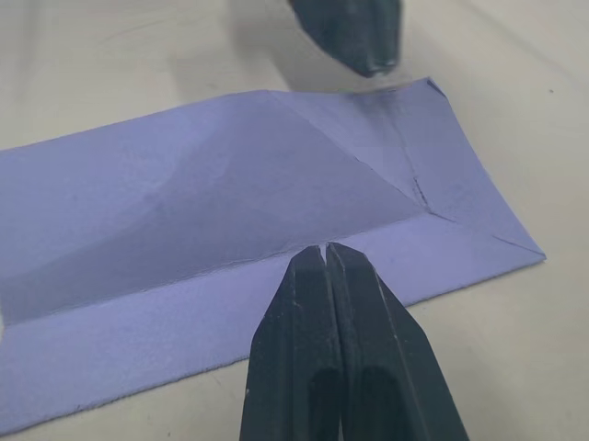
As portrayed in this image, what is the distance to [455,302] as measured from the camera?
100 millimetres

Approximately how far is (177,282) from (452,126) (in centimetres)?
10.9

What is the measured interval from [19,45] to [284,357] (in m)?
0.200

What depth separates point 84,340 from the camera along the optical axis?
89mm

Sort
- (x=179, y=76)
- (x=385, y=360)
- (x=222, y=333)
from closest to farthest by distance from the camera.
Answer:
1. (x=385, y=360)
2. (x=222, y=333)
3. (x=179, y=76)

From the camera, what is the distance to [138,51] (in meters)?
0.169

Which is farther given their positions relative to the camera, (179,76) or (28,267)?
(179,76)

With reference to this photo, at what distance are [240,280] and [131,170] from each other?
2.17 inches

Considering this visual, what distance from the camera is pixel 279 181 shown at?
11.5 cm

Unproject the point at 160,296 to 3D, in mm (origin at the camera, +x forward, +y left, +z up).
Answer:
(96, 36, -21)

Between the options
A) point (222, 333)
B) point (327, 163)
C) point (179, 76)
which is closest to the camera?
point (222, 333)

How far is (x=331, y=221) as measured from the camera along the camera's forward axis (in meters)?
0.108

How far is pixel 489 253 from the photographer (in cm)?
10.5

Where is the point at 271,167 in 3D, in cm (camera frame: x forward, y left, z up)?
(11.8, 0.7, 1.6)

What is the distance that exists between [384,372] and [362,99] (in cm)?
10.9

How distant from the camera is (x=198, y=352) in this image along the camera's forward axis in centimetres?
8.9

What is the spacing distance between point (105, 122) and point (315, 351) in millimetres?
124

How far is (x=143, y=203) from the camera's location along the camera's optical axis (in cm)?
10.9

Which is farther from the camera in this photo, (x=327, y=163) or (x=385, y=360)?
(x=327, y=163)

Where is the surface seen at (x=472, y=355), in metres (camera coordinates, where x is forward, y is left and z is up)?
(0.092, -0.046, -0.036)

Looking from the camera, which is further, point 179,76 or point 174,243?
point 179,76

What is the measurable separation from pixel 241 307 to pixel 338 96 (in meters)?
0.090

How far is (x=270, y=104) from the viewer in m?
0.141
